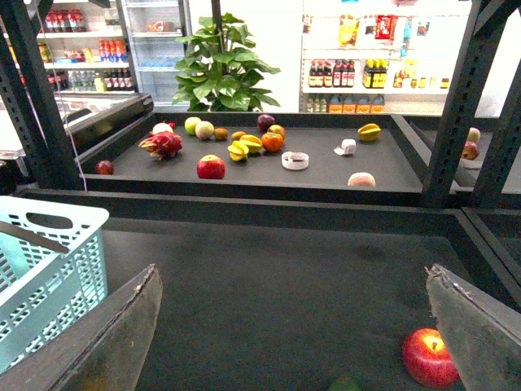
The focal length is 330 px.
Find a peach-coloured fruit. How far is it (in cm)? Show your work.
Position in the image: (362, 180)
Opposite edges: (348, 179), (374, 179)
Size in pixels = 374 - 348 = 26 px
True size ~ 7.5 cm
Distance from the camera = focal length * true size / size in pixels = 330 * 7.5 / 26 = 95.2 cm
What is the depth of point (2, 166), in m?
0.888
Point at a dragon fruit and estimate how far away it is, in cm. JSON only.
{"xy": [164, 146], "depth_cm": 119.7}
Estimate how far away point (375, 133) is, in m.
1.327
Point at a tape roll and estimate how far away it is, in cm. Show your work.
Position in the image: (295, 160)
Opposite edges: (281, 161), (308, 161)
Size in pixels = 308 - 281 = 27 px
True size ~ 9.8 cm
Distance from the camera = focal length * true size / size in pixels = 330 * 9.8 / 27 = 119.8 cm
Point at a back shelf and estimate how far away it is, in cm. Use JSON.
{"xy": [391, 167], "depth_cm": 113.1}
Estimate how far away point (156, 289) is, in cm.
9.5
